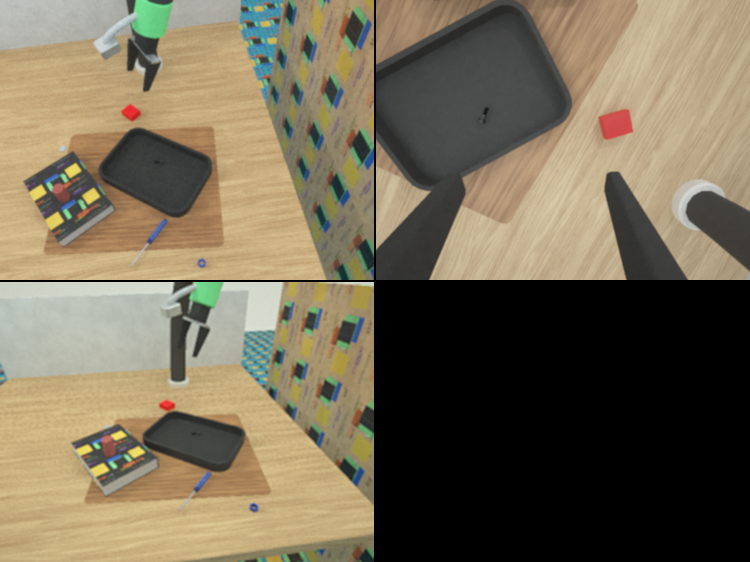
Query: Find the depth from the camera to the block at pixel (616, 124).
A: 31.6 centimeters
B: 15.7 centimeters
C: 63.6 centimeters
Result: A
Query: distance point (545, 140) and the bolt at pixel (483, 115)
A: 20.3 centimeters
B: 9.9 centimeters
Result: B
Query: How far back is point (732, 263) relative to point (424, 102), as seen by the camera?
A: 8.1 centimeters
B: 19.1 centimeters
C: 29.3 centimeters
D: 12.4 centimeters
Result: D
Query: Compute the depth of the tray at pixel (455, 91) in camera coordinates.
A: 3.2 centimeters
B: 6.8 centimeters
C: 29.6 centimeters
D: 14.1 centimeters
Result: C
